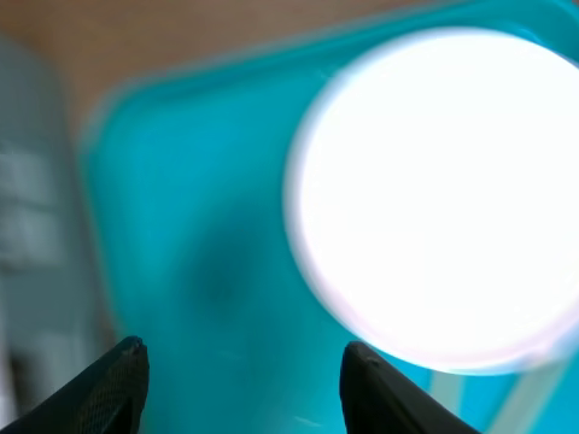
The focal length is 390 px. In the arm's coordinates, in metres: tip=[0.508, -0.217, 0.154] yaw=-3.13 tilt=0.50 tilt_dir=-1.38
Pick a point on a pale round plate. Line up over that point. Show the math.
Pale round plate: pixel (461, 199)
Where the gripper would land: (265, 281)
Error right in the image ~ 0.114 m
Error up in the image ~ 0.051 m
Image right, in the arm's axes = (cos(yaw), sin(yaw)) = (cos(-3.13), sin(-3.13)) = (-1.000, -0.012)
Image up, in the arm's axes = (-sin(yaw), cos(yaw)) = (0.012, -1.000)
Move = error right * image right + error up * image up = 0.114 * (-1.000, -0.012) + 0.051 * (0.012, -1.000) = (-0.113, -0.052) m
Goal = tip + move = (0.508, -0.217) + (-0.113, -0.052) = (0.395, -0.269) m
Distance to move = sqrt((-0.113)**2 + (-0.052)**2) = 0.124 m
Lined up to begin with (within 0.02 m)? 0.124 >= 0.02, so no
